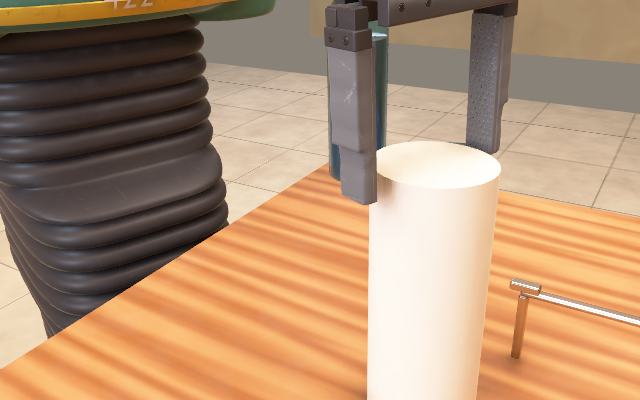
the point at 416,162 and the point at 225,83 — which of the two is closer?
the point at 416,162

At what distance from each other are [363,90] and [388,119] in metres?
3.380

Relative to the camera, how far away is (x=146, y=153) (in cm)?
86.5

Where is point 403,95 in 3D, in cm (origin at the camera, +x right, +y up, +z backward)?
(57.1, 71.5, -415.9)

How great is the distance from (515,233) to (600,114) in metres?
3.271

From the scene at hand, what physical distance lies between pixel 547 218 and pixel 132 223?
21.88 inches

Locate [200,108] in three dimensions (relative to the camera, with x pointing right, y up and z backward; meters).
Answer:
(-0.180, 0.138, -0.916)

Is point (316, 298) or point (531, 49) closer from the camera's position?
point (316, 298)

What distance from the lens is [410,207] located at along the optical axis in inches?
15.29

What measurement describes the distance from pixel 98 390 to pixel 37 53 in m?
0.439

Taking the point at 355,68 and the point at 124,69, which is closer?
the point at 355,68

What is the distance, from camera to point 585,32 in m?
4.955

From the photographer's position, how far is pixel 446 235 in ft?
1.278

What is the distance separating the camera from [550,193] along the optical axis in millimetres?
2653

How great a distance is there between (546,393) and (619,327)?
13.5 centimetres

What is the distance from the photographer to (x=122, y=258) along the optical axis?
0.816 metres

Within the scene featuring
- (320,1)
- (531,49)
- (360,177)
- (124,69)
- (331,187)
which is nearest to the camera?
(360,177)

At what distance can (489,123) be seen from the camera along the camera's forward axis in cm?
43.4

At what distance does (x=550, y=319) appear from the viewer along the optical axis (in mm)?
614

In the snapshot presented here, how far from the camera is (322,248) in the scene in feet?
2.486

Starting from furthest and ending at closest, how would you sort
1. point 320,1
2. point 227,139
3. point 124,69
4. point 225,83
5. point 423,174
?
1. point 320,1
2. point 225,83
3. point 227,139
4. point 124,69
5. point 423,174

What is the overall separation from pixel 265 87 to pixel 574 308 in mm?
4088

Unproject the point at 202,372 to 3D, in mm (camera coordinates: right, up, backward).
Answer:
(-107, -157, -555)
